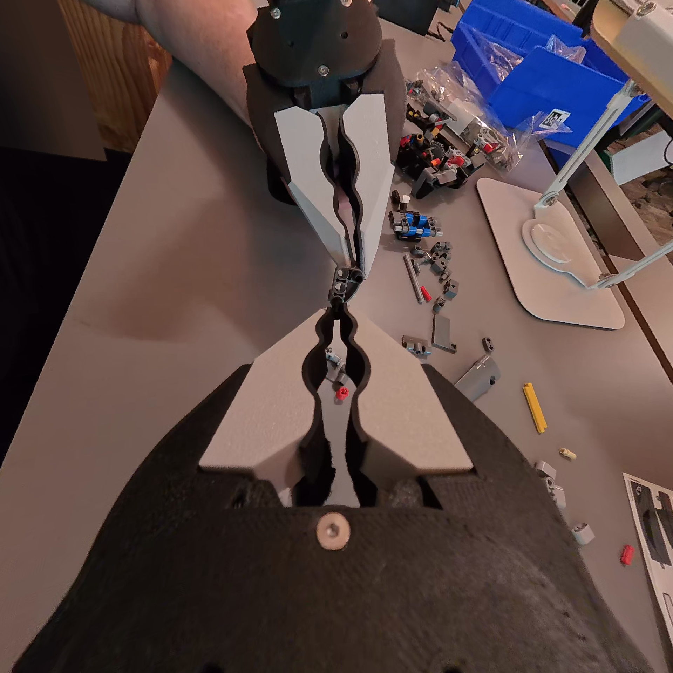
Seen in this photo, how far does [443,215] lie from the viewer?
0.34 m

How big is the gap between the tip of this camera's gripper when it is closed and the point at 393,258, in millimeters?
155

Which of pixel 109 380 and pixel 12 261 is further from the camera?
pixel 12 261

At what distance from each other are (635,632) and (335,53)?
1.369 ft

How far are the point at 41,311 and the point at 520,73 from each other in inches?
27.24

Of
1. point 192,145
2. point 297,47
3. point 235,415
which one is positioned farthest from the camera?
point 192,145

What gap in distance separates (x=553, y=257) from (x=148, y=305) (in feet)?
1.41

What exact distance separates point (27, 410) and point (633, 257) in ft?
2.31

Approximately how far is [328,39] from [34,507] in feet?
0.94

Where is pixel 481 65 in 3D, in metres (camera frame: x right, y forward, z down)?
(0.237, 0.463, -0.444)

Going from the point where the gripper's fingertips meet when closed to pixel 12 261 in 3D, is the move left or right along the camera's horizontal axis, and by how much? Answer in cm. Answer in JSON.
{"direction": "left", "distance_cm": 30.9}

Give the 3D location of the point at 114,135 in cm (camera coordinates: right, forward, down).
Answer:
(-50.2, 63.9, -45.6)

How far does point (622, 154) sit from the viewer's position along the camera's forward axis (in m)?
1.99

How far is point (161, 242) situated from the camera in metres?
0.22

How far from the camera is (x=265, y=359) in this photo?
9.6cm

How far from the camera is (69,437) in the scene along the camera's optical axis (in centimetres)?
15.1

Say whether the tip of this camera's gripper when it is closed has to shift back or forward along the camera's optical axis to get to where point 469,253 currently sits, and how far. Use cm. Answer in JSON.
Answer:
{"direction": "forward", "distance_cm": 16.8}

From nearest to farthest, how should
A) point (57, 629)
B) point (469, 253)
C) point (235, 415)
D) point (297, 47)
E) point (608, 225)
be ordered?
point (57, 629), point (235, 415), point (297, 47), point (469, 253), point (608, 225)

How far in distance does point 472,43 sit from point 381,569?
728 millimetres

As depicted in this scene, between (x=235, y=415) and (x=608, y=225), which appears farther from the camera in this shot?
(x=608, y=225)

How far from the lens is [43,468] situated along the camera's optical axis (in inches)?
5.65

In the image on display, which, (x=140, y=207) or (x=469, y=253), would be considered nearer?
(x=140, y=207)

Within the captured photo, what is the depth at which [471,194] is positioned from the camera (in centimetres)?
37.5

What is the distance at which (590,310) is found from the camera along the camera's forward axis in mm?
336

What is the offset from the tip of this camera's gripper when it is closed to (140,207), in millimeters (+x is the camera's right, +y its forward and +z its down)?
(-156, 71, -87)

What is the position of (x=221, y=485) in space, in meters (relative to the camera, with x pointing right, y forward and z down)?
(-0.025, 0.060, 0.032)

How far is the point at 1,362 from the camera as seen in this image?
26.0 cm
